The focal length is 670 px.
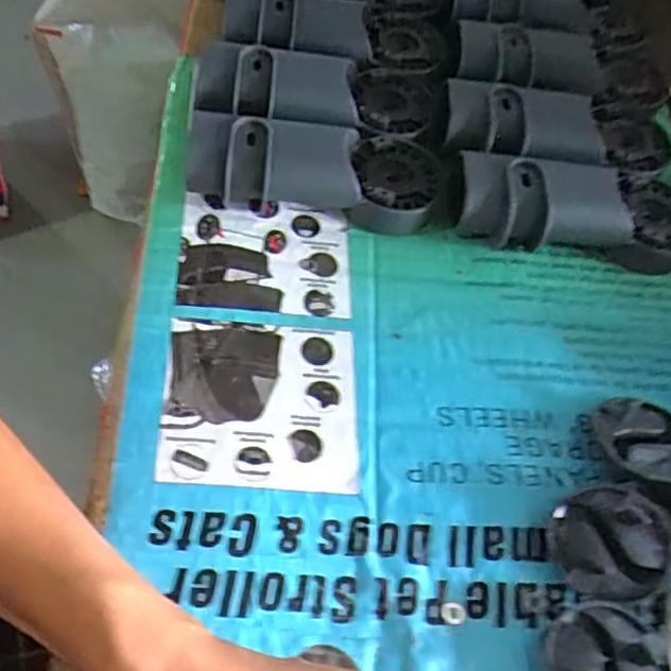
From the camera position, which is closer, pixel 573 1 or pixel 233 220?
pixel 233 220

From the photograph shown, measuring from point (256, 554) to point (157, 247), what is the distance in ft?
0.654

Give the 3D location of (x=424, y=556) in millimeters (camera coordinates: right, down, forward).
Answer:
(44, 111, 332)

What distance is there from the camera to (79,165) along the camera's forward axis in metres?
1.276

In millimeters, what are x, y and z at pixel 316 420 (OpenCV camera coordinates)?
(-10, 47, 362)

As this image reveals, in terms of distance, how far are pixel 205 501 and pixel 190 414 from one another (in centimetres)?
4.9

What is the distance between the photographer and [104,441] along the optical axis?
33.5 centimetres

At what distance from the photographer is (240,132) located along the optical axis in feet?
1.375

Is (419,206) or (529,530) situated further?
(419,206)

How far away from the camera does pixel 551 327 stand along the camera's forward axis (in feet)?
1.376

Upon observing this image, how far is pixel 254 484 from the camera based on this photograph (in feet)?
1.103

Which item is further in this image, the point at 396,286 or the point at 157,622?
the point at 396,286

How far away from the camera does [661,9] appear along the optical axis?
1.902ft

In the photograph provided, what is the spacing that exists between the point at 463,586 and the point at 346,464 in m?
0.083

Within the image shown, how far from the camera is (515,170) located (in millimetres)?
437

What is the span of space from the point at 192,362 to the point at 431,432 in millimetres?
137

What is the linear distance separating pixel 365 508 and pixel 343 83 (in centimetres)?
27.6

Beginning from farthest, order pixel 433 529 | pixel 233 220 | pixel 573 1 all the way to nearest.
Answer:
pixel 573 1 → pixel 233 220 → pixel 433 529

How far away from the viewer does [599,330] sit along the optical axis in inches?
16.88

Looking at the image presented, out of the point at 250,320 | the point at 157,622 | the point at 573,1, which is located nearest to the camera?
the point at 157,622

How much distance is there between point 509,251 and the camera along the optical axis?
1.457 ft

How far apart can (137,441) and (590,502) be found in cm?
23.3

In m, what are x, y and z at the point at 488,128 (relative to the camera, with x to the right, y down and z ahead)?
(0.100, -0.136, 0.461)
